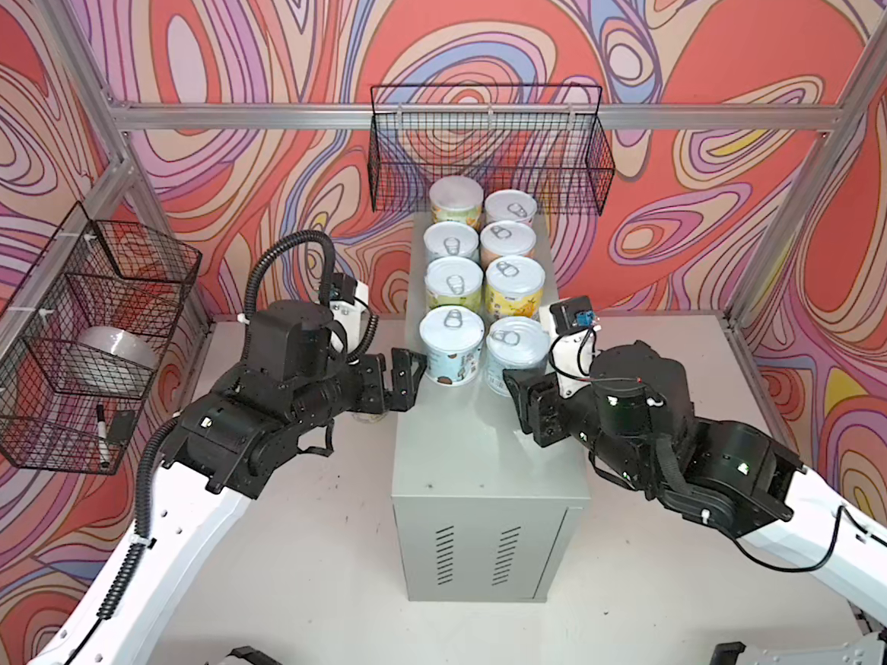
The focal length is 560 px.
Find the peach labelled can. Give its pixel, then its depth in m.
(498, 238), 0.763 m
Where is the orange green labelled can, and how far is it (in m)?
(454, 198), 0.786 m
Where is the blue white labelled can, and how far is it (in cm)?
(443, 238), 76.0 cm
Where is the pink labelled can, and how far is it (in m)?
(501, 205), 0.811 m
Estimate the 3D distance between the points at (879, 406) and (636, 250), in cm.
51.4
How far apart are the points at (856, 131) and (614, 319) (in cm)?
53.2
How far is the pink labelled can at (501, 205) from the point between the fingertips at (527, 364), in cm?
28.9
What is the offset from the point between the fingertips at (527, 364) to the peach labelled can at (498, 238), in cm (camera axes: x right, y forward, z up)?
-2.2, 12.0, 17.4
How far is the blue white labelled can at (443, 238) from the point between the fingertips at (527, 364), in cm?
23.2
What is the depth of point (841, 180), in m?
0.961
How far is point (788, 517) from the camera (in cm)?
41.3
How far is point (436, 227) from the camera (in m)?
0.780
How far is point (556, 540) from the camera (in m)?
0.666
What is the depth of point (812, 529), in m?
0.411
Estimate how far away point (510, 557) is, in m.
0.712
